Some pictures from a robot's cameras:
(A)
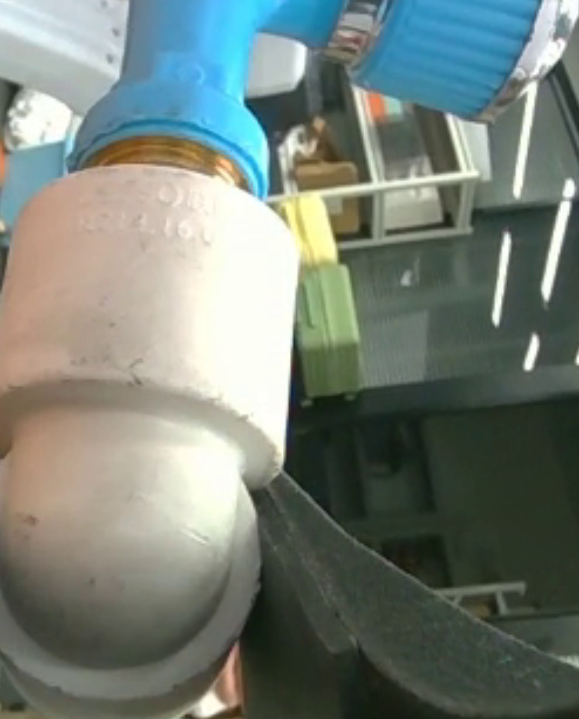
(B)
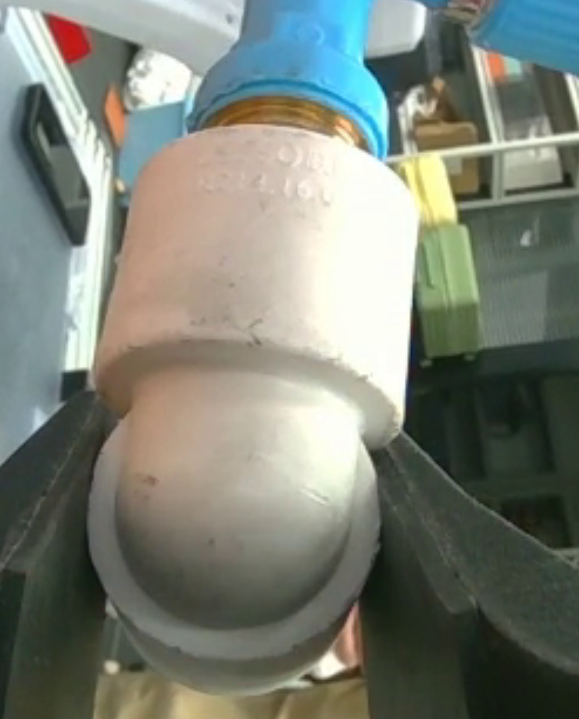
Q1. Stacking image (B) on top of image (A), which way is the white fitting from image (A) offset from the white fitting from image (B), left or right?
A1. Left.

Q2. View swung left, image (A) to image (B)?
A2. Yes.

